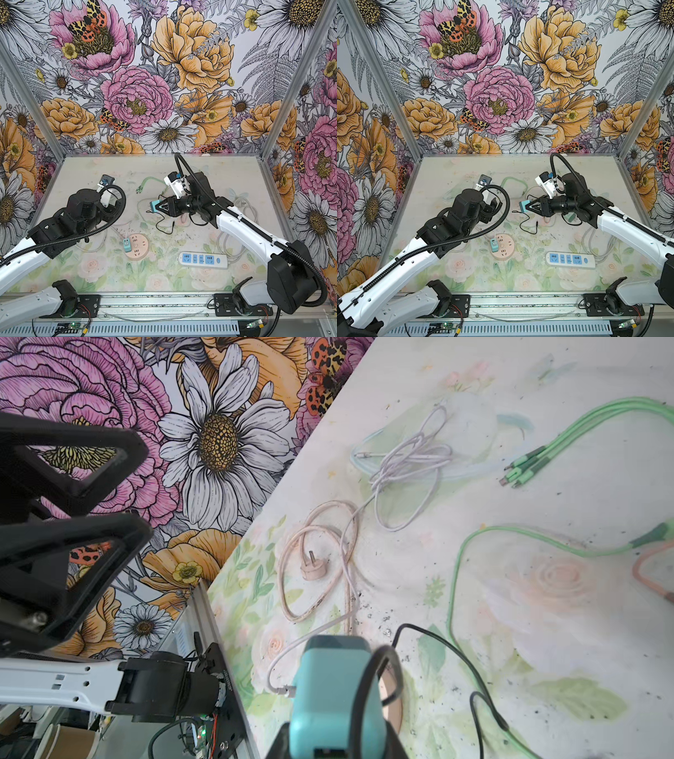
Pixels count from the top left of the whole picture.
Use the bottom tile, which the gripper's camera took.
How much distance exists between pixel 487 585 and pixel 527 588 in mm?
33

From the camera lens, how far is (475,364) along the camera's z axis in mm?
419

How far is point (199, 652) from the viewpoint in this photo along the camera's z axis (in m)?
0.523

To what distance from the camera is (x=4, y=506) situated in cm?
16.4

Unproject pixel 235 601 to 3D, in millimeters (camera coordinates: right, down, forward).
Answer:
(-204, 105, 555)

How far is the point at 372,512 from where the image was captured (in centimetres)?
42.0

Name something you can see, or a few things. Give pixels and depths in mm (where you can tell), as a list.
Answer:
- plug (333, 702): 75 mm
- thin black cable (491, 705)

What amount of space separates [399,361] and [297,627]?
0.480 m

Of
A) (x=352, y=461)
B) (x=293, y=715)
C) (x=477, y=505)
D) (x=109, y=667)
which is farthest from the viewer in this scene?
(x=352, y=461)

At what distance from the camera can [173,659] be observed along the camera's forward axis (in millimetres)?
406

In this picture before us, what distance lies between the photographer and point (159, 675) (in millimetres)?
366

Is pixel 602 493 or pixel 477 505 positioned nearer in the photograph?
pixel 602 493

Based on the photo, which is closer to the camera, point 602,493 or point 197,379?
point 602,493

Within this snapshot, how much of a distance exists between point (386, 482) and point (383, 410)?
16.3 centimetres

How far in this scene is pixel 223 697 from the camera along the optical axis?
438 mm

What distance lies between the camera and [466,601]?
281 mm

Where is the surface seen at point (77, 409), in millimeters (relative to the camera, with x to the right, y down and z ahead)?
(-425, -210, 481)

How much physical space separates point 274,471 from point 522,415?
0.506 meters
